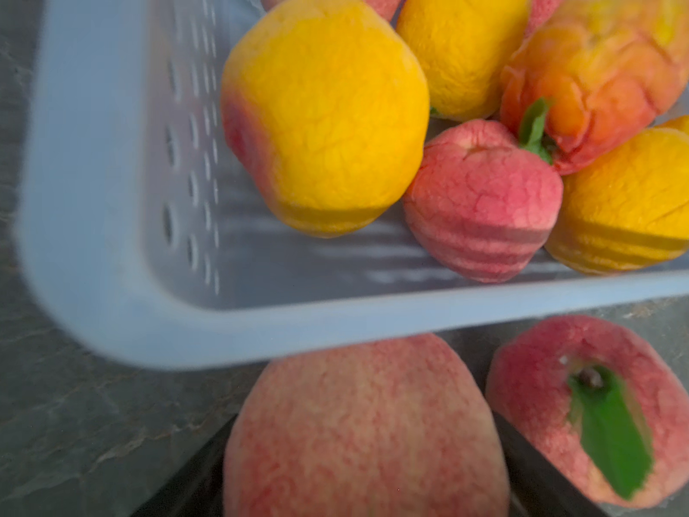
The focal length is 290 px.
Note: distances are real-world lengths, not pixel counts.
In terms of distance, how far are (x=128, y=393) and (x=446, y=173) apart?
13.3cm

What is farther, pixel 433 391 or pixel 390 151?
pixel 390 151

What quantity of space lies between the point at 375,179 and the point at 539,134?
0.222ft

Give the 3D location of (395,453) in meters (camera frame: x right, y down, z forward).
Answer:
(0.011, 0.037, 0.059)

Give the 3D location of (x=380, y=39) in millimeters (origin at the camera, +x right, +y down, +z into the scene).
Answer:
(11, -60, 85)

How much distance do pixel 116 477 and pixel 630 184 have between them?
217 mm

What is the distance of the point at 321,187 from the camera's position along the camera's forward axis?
8.6 centimetres

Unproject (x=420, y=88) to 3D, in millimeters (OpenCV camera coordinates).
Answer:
(25, -51, 92)

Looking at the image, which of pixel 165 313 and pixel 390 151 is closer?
pixel 165 313

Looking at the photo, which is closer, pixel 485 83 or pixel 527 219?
pixel 527 219

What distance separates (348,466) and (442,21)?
15.2 centimetres

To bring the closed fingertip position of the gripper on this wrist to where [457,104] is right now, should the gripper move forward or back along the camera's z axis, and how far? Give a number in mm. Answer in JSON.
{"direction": "forward", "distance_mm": 39}

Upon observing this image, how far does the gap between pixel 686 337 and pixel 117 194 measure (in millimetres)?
337

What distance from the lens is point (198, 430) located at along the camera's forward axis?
105 mm

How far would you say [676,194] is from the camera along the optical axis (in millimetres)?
111

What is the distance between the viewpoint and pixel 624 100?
3.48 inches

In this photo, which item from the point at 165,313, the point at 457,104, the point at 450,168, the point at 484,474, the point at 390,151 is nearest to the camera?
the point at 165,313

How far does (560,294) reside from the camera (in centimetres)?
6.0

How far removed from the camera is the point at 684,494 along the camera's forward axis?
16.2 cm

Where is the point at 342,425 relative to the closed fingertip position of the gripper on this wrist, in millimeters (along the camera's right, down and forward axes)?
(-7, -18, -34)

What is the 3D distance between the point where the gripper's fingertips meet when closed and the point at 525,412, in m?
0.058

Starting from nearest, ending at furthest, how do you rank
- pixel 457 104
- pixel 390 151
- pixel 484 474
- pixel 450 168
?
pixel 484 474
pixel 390 151
pixel 450 168
pixel 457 104

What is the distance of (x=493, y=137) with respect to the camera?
11.0cm

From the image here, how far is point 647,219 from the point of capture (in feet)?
0.373

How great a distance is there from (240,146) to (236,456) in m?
0.081

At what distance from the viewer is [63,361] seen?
0.100 meters

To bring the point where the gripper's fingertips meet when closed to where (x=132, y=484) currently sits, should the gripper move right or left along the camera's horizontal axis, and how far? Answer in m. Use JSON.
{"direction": "left", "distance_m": 0.074}
